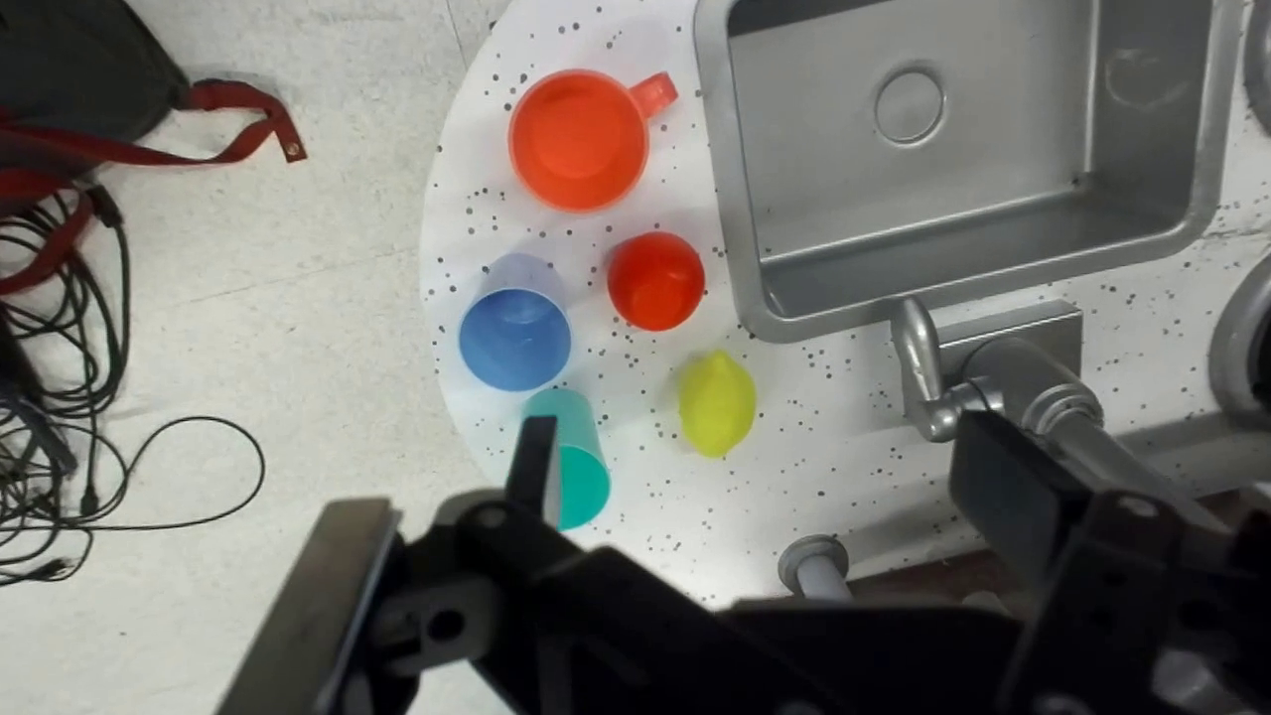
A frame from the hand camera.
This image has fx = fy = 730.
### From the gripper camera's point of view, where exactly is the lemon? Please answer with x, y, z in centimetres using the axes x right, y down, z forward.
(4.1, 1.4, 35.6)

